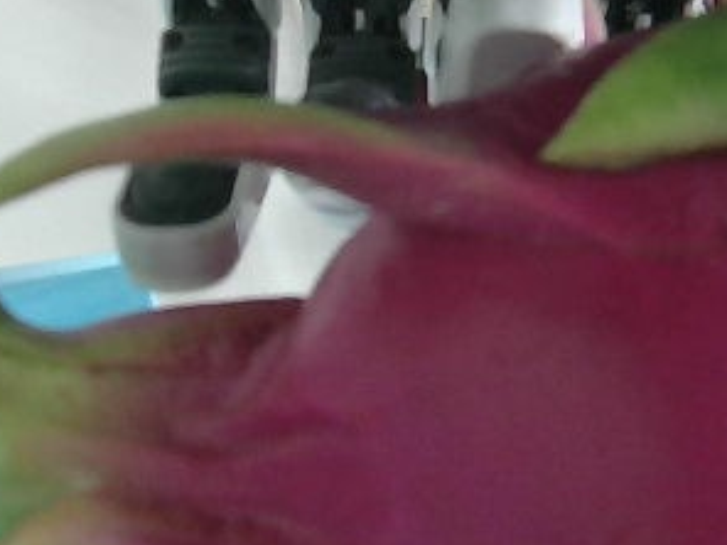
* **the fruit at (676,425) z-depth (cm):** 8.9
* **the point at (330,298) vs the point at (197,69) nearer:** point at (330,298)
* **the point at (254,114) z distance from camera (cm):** 11.2
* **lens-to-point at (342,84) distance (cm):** 15.1
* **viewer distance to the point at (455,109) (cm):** 11.0
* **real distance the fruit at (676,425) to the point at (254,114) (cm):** 5.0
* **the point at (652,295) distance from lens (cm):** 9.1
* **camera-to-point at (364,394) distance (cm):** 10.0
